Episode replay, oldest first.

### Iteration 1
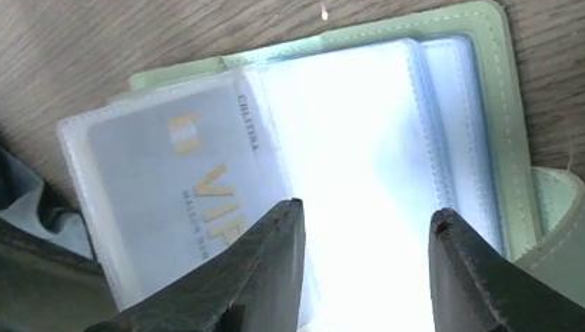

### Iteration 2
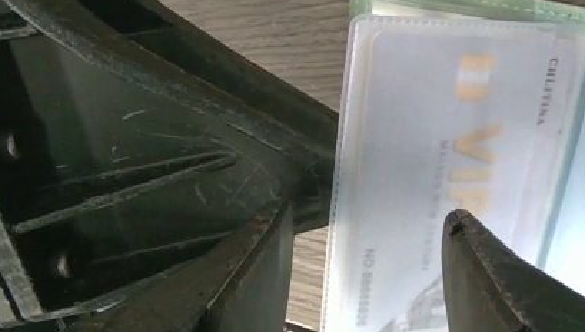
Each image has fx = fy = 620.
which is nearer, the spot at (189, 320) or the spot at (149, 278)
spot at (189, 320)
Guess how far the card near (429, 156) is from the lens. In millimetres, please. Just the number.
149
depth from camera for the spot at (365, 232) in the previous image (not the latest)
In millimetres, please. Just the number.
181
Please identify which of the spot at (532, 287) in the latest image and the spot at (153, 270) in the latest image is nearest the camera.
spot at (532, 287) in the latest image
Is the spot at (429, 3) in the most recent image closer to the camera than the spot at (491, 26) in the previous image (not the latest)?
no
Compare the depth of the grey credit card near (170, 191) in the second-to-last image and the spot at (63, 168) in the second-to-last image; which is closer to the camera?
grey credit card near (170, 191) in the second-to-last image
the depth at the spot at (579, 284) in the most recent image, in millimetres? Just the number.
161
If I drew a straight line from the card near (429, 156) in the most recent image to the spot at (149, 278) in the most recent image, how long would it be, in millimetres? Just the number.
72
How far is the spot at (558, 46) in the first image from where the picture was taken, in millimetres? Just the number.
131
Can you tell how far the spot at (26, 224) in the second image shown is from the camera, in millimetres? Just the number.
135
